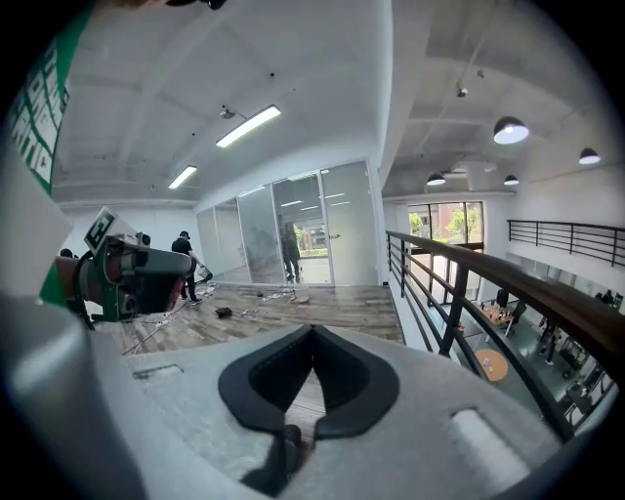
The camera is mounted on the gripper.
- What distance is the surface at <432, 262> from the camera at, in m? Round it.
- 5.03 m
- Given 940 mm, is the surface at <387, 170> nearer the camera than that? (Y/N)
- N
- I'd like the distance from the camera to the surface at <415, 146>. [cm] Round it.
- 312 cm
